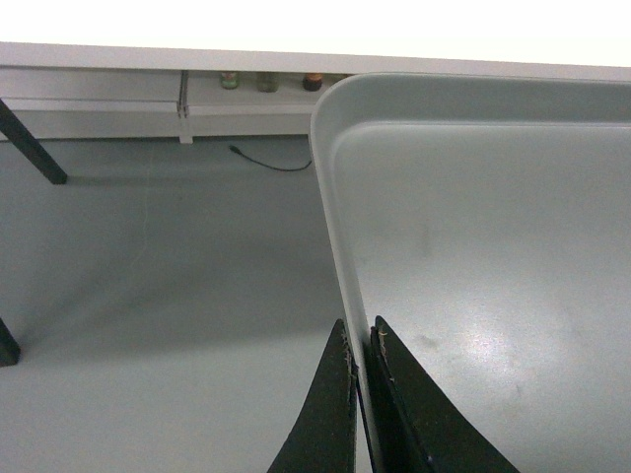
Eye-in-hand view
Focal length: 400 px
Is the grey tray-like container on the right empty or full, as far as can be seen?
It looks empty.

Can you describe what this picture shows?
Two dark gripper fingers are at the rim of a smooth grey tray-like container, with a grey floor, a dark cable and a few small jars or bottles on a pale ledge beyond.

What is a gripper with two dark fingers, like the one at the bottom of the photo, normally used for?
It is used to grasp and hold objects so they can be picked up or moved.

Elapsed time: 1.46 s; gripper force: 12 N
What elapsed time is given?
1.46 s

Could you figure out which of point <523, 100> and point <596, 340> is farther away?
I'd go with point <523, 100>.

